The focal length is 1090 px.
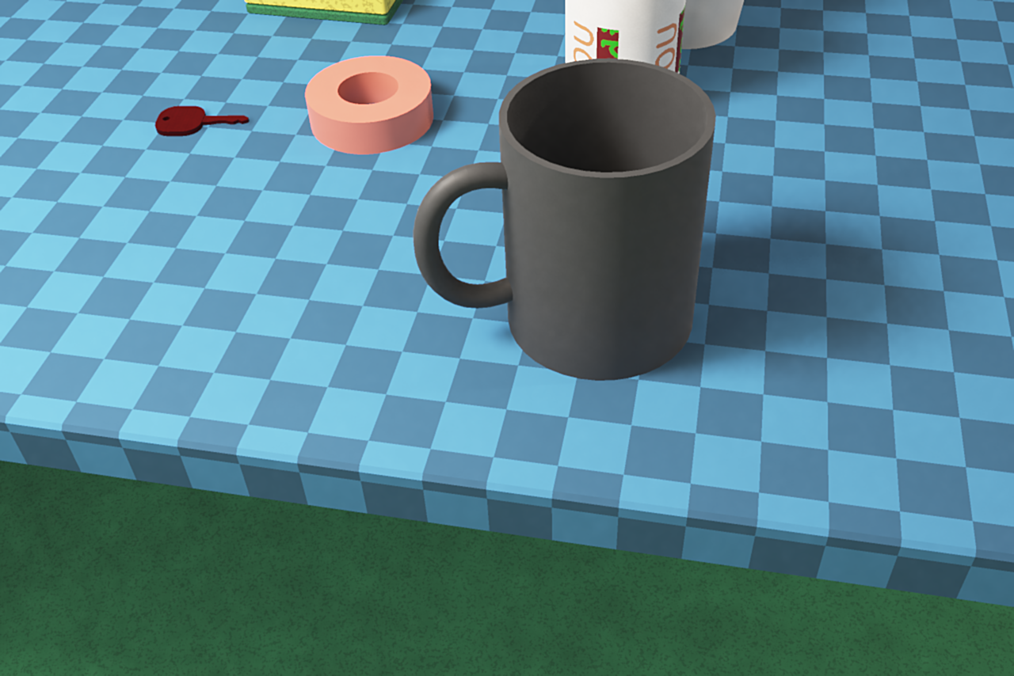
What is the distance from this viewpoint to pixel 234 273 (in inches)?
19.56

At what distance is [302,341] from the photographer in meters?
0.46

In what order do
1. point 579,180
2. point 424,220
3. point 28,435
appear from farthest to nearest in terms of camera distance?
point 28,435 → point 424,220 → point 579,180

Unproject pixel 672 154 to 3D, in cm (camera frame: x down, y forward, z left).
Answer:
(-7.4, 43.9, -6.6)

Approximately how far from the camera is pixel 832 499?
0.39 metres

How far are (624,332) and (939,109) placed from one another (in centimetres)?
26.3

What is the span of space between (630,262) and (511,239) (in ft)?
0.16

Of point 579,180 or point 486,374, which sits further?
point 486,374

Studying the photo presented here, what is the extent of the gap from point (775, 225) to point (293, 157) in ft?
0.80

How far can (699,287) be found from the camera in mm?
479

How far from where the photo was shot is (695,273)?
430 mm

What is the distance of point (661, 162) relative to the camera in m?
0.45

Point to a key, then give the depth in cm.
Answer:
[190, 120], 58.4 cm

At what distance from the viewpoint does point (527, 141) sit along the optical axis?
1.422ft

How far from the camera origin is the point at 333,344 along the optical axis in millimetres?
461

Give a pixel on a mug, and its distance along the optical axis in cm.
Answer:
[586,229], 38.8 cm

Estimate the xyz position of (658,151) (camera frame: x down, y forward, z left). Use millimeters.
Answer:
(-76, 444, -62)

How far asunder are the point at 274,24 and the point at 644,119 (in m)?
0.32

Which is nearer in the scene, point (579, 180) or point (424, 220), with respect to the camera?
point (579, 180)
